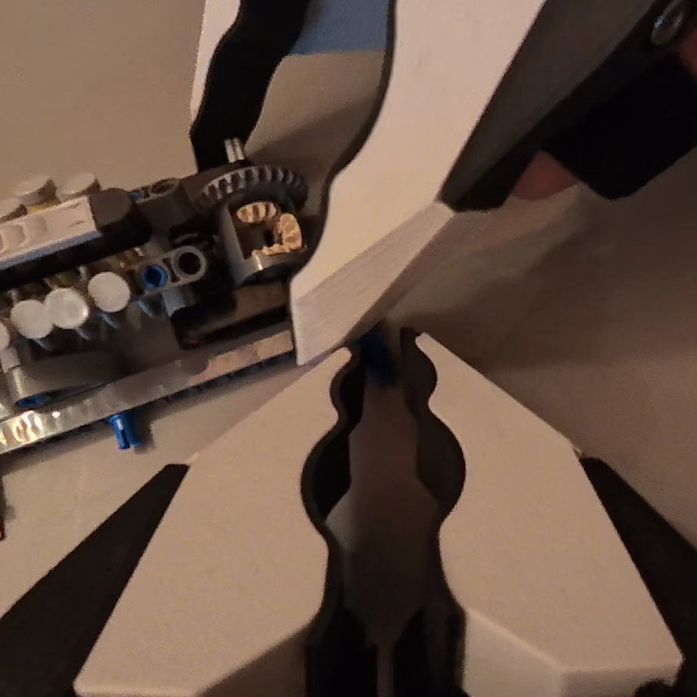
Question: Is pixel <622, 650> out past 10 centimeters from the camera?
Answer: no

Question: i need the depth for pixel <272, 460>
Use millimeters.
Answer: 95

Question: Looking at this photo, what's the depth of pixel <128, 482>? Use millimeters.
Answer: 153

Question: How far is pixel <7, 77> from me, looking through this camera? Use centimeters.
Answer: 20.1

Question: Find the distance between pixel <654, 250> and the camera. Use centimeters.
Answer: 15.7

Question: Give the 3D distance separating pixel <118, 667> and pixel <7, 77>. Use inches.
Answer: 7.6

